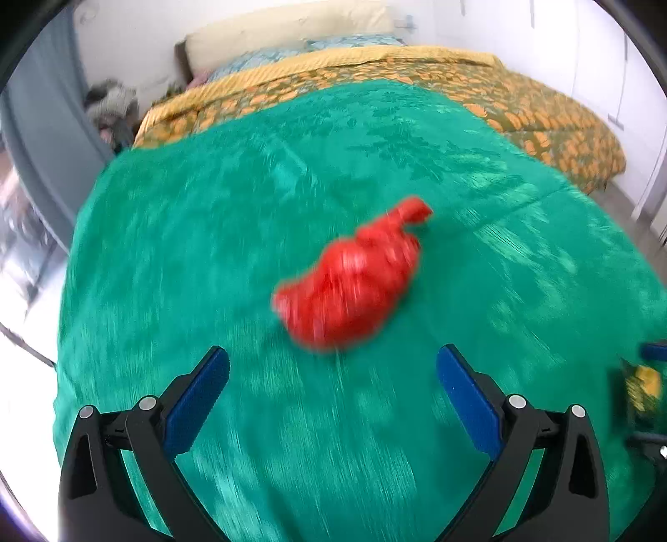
**Tell me the distance between the camera and the point at (413, 471).
Options: 9.3 centimetres | 19.1 centimetres | 13.4 centimetres | 6.5 centimetres**
9.3 centimetres

**Where along the depth axis is the point at (402, 424), counting from the camera?
Options: 3.6 centimetres | 10.9 centimetres | 7.5 centimetres | 5.2 centimetres**
10.9 centimetres

**Is the point at (199, 266) farther from the camera than the point at (271, 167)?
Options: No | Yes**
No

**How far is the point at (458, 325) from where the picture was taken?
Options: 3.4 centimetres | 8.5 centimetres | 13.5 centimetres | 5.3 centimetres**
13.5 centimetres

**For this photo, is the point at (310, 171) or the point at (148, 354) closer to the camera?
Options: the point at (310, 171) | the point at (148, 354)**
the point at (148, 354)

**Distance, the point at (199, 266) to the point at (402, 424)?
Options: 18.2 centimetres | 38.6 centimetres | 26.5 centimetres | 56.1 centimetres**
18.2 centimetres

